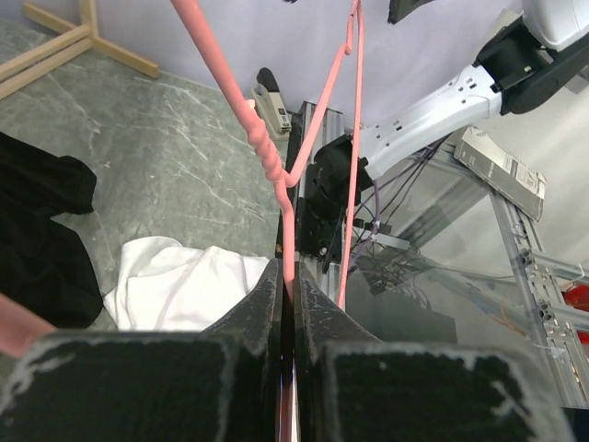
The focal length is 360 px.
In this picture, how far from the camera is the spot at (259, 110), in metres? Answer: Approx. 0.73 metres.
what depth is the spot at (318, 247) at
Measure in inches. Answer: Approx. 23 inches.
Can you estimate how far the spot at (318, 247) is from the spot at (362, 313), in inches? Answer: Approx. 5 inches.
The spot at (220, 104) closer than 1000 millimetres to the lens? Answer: Yep.
